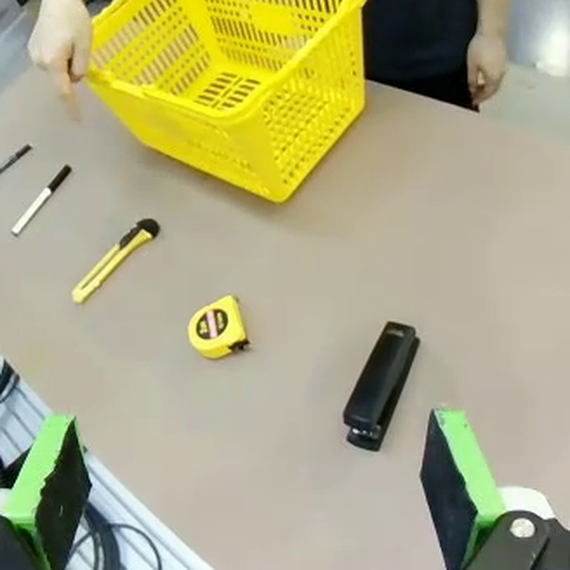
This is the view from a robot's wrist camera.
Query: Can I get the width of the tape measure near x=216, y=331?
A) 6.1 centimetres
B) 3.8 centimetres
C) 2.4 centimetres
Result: A)
